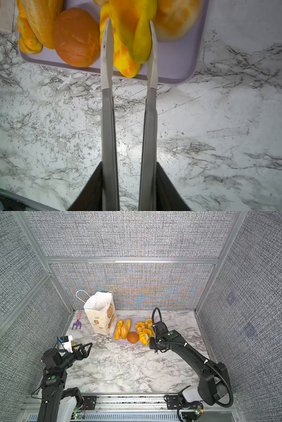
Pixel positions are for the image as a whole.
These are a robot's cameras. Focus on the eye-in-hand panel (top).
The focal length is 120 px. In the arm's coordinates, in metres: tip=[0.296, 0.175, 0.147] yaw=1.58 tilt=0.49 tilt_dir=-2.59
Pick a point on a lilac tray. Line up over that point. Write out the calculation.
Lilac tray: at (177, 63)
Going straight down, the gripper lands at: (129, 169)
Error right in the image: about 0.049 m
Error up in the image: about 0.105 m
Image right, in the arm's axes = (cos(yaw), sin(yaw)) = (cos(1.58), sin(1.58)) = (-0.009, 1.000)
Image up, in the arm's axes = (-sin(yaw), cos(yaw)) = (-1.000, -0.009)
Move = error right * image right + error up * image up = 0.049 * (-0.009, 1.000) + 0.105 * (-1.000, -0.009) = (-0.105, 0.048) m
Target = tip + move = (0.296, 0.175) + (-0.105, 0.048) = (0.191, 0.223) m
Length of the move = sqrt((-0.105)^2 + 0.048^2) = 0.115 m
Lined up to begin with (within 0.02 m)? 0.115 >= 0.02, so no
